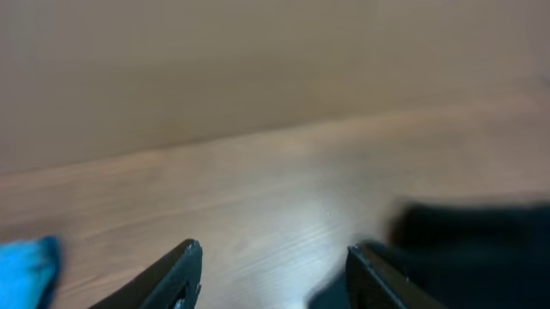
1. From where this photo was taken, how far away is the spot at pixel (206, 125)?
0.610 metres.
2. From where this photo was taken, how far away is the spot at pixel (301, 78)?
0.559 metres.
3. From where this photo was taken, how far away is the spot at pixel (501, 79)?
0.724 metres.
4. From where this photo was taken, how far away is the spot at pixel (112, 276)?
0.501 metres.
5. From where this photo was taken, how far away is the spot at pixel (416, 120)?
0.705 metres.
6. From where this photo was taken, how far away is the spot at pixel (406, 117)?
0.710 metres.
